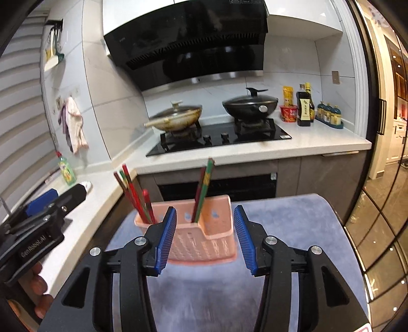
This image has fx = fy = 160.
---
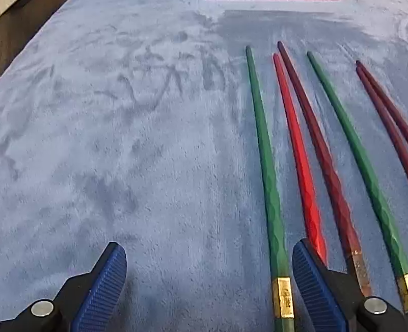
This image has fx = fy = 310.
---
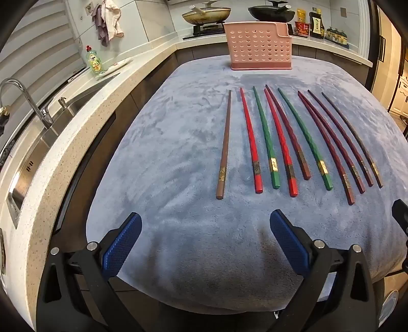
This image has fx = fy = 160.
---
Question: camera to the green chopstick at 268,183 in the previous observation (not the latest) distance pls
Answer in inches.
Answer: The distance between the lens and the green chopstick at 268,183 in the previous observation (not the latest) is 6.8 in.

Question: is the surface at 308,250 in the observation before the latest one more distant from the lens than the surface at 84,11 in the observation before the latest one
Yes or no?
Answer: No

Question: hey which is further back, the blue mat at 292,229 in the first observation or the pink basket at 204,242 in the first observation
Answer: Between the blue mat at 292,229 in the first observation and the pink basket at 204,242 in the first observation, the more distant from the lens is the blue mat.

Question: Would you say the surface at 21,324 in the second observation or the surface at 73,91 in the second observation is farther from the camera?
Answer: Of the surface at 21,324 in the second observation and the surface at 73,91 in the second observation, the one farther from the camera is the surface at 73,91 in the second observation.

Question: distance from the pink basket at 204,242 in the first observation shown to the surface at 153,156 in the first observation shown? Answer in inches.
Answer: The vector from the pink basket at 204,242 in the first observation shown to the surface at 153,156 in the first observation shown has a length of 24.3 in.

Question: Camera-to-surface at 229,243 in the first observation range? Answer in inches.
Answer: Along the camera's viewing axis, the surface at 229,243 in the first observation is 11.1 in out.

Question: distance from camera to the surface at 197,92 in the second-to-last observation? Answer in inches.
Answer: The estimated depth of the surface at 197,92 in the second-to-last observation from the camera is 9.0 in.

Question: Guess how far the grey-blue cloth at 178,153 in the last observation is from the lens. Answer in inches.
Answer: The distance from the camera to the grey-blue cloth at 178,153 in the last observation is 8.7 in.

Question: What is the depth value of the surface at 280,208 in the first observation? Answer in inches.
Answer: Seen from the camera, the surface at 280,208 in the first observation lies at a depth of 16.2 in.

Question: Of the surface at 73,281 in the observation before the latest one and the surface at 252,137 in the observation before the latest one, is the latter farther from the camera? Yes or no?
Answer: Yes

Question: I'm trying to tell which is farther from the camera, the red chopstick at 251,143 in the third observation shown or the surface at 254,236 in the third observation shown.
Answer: In terms of distance to the camera, between the red chopstick at 251,143 in the third observation shown and the surface at 254,236 in the third observation shown the larger belongs to the red chopstick at 251,143 in the third observation shown.

